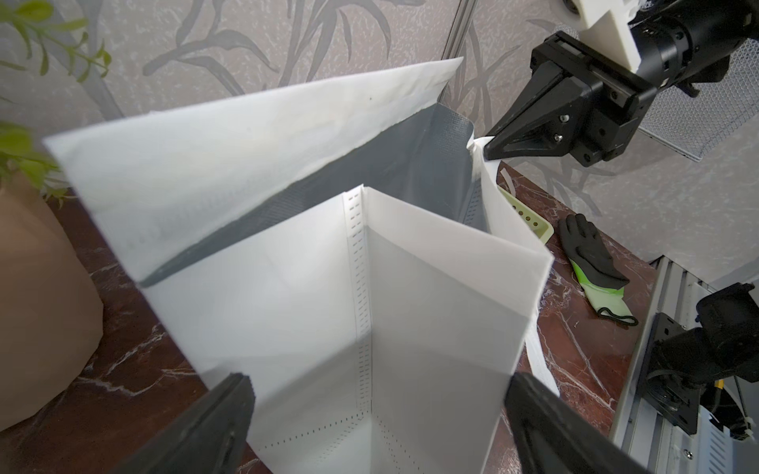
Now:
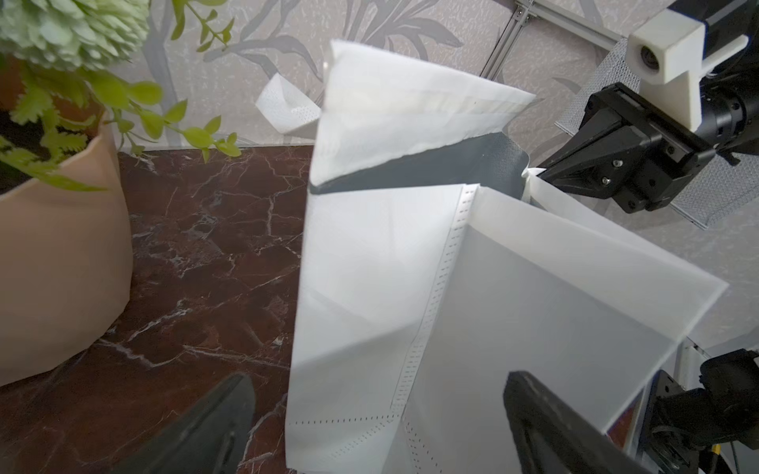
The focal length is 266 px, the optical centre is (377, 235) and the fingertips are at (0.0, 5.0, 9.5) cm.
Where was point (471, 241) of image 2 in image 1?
[374, 241]
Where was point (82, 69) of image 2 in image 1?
out of view
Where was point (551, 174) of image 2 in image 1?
[499, 141]
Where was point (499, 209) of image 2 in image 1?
[383, 208]
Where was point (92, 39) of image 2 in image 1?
out of view
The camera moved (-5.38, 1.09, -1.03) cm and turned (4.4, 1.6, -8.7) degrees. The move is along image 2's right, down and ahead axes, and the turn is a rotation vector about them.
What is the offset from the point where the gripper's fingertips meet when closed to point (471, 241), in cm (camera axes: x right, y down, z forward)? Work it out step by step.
In image 1: (374, 241)
Lens distortion: small
Corrected for the turn = (374, 241) rotated by (-4.4, -1.6, 8.7) degrees = (364, 260)
Disparity in x = 364 - 471 = -107 px
Pixels from centre = 364 - 377 = -13 px
Depth = (focal length × move right - pixels from centre × move ahead) / disparity = (266 × (-5.38) - (-13) × (-1.03)) / (-107) = (-1431.08 - 13.39) / (-107) = -1444.47 / (-107) = 13.5 cm
Right of the camera = (x - centre x) × depth / focal length = (471 - 377) × 13.5 / 266 = 4.8 cm
Down from the camera = (y - centre y) × depth / focal length = (241 - 235) × 13.5 / 266 = 0.3 cm
From the fingertips = (right, down, depth) - fingertips = (4.8, 0.3, 13.5) - (0.0, 5.0, 9.5) = (4.8, -4.7, 4.0) cm
Between the fingers? no
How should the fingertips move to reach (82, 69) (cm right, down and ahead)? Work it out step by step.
In image 1: out of view, so can't triangulate
Estimated depth ≈ 12.4 cm
Right of the camera ≈ -13.8 cm
Down from the camera ≈ -7.3 cm
From the fingertips = (right, down, depth) - fingertips = (-13.8, -7.3, 12.4) - (0.0, 5.0, 9.5) = (-13.8, -12.3, 2.9) cm
Between the fingers? no
